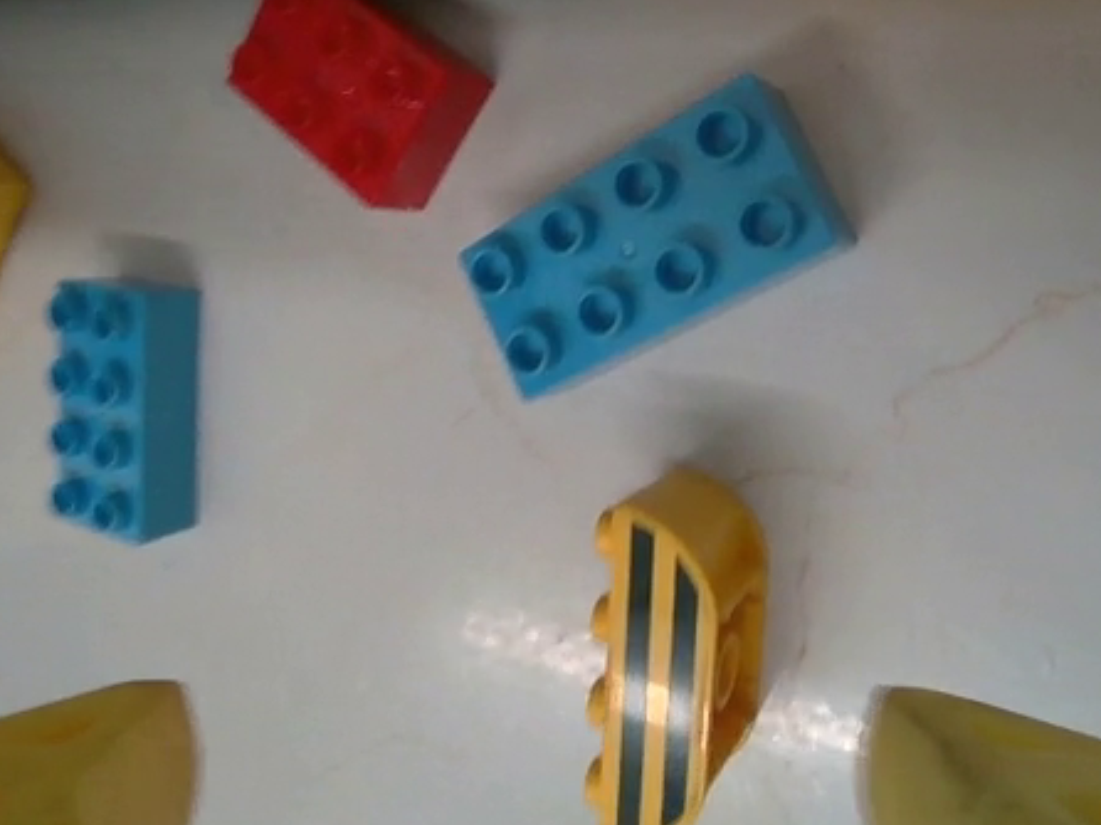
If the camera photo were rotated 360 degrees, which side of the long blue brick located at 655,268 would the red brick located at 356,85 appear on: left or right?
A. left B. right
A
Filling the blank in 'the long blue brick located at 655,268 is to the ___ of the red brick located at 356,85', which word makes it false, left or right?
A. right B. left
B
